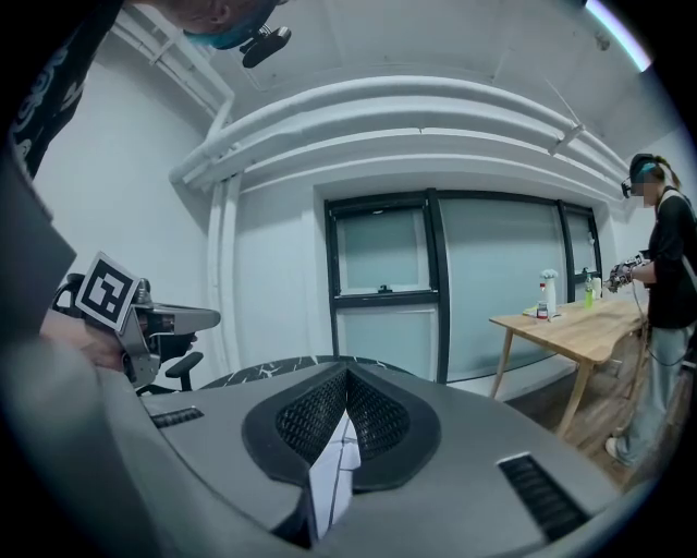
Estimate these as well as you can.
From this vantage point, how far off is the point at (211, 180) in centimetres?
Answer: 96.6cm.
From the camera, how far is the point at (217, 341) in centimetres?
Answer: 101.3cm.
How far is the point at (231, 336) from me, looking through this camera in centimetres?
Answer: 100.5cm.
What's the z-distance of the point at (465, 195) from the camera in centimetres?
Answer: 114.4cm.
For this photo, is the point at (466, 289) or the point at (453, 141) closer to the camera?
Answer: The point at (453, 141).
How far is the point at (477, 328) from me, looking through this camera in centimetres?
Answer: 115.4cm.
